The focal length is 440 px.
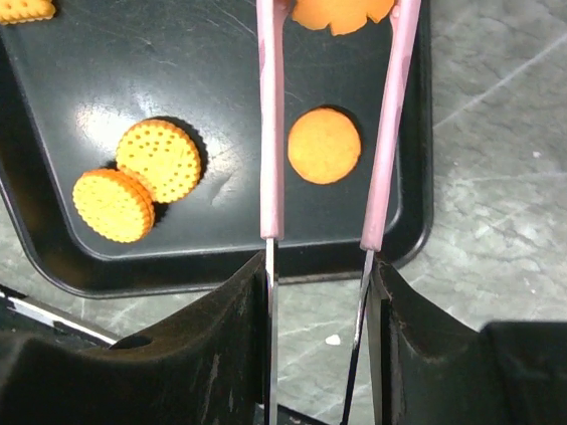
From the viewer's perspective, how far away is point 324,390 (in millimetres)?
327

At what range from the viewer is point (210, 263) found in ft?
0.933

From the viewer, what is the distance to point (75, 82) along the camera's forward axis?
0.260 meters

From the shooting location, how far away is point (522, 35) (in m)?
0.219

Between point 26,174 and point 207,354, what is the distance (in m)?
0.242

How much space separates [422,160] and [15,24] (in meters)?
0.231

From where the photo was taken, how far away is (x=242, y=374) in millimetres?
99

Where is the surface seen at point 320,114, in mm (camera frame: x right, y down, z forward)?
(21, -55, 241)

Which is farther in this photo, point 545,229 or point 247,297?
point 545,229

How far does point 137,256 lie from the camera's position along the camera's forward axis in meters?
0.298

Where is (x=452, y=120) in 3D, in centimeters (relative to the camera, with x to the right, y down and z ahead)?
(9.8, -5.3, 24.0)

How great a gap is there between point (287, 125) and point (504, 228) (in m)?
0.150

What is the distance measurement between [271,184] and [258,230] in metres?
0.149

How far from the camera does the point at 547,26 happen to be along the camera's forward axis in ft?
0.706

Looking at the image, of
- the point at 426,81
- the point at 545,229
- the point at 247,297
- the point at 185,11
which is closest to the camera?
the point at 247,297

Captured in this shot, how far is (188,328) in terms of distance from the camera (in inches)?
3.35

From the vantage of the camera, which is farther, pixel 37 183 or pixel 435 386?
pixel 37 183

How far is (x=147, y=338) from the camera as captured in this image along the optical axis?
79 millimetres

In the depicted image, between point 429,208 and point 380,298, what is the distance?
0.150 m

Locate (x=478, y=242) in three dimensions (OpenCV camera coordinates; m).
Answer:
(0.125, 0.019, 0.267)

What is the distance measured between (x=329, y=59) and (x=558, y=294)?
216mm

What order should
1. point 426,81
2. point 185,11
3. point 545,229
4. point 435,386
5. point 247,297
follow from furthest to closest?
point 545,229 → point 185,11 → point 426,81 → point 247,297 → point 435,386

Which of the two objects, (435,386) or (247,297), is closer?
(435,386)
